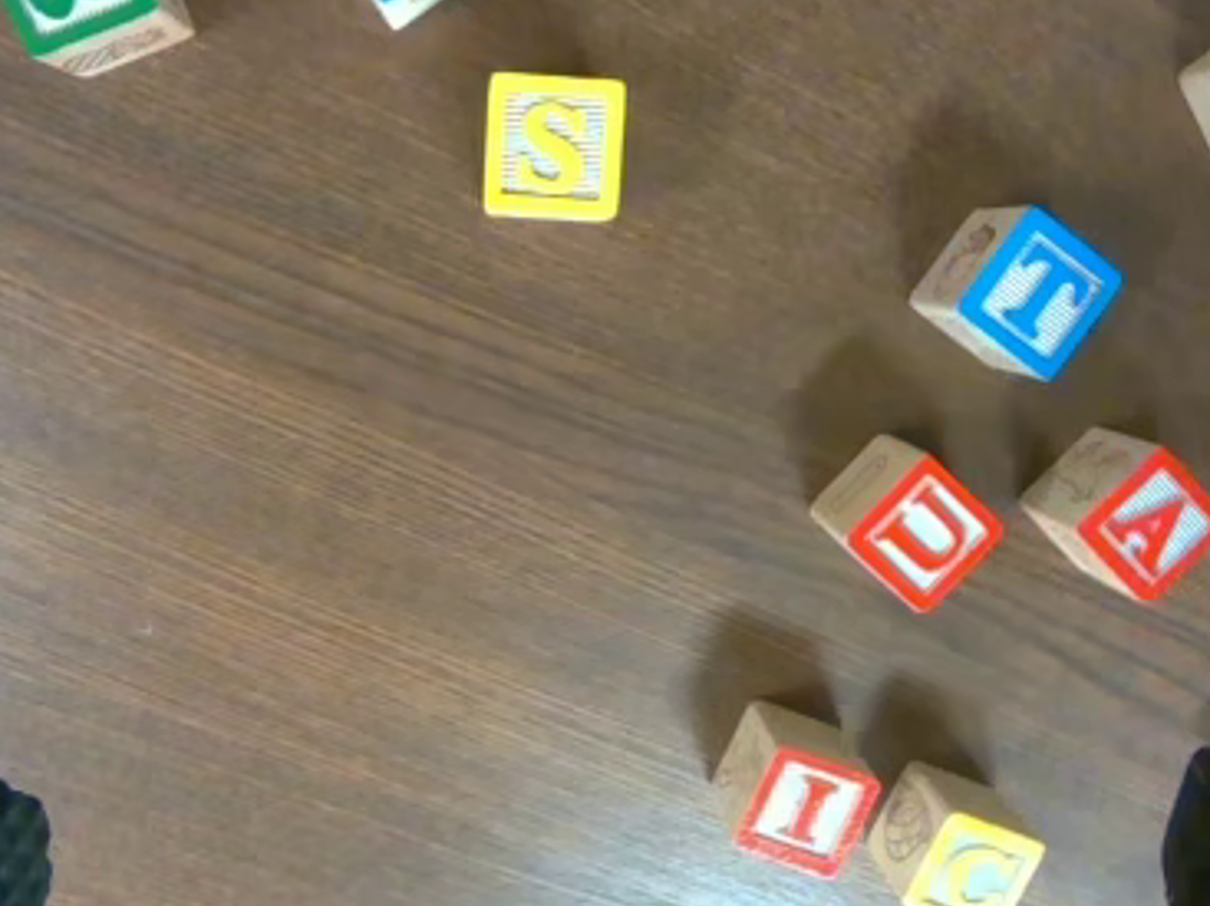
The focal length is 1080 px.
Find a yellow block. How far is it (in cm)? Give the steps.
Position in the image: (555, 113)
Edges: (550, 220), (559, 78)
Span in the image = √((559 − 550)² + (220 − 78)²) = 142 px
Physical span ≈ 3.1 cm
Depth = focal length × physical span / span in the image = 1080 × 3.1 / 142 = 23.6 cm
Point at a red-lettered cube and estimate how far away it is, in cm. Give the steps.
Position in the image: (908, 518)
Edges: (853, 466), (965, 577)
Span in the image = √((965 − 853)² + (577 − 466)²) = 158 px
Physical span ≈ 3.9 cm
Depth = focal length × physical span / span in the image = 1080 × 3.9 / 158 = 26.7 cm
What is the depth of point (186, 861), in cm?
29.7
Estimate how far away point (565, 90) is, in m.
0.23
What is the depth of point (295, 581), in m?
0.28
